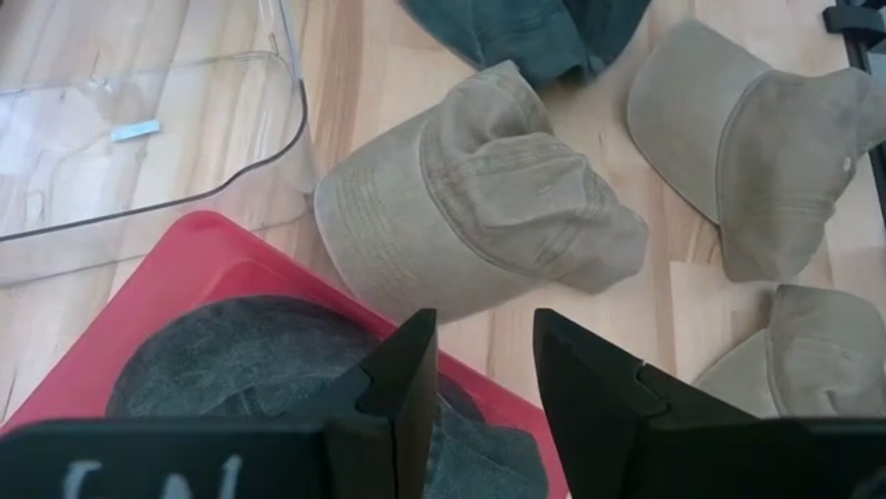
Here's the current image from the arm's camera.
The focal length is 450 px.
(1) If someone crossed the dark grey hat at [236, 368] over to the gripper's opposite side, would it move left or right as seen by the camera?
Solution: Right
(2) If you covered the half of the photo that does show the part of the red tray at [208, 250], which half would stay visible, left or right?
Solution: Right
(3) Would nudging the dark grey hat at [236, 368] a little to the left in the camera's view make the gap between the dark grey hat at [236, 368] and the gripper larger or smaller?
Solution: Larger
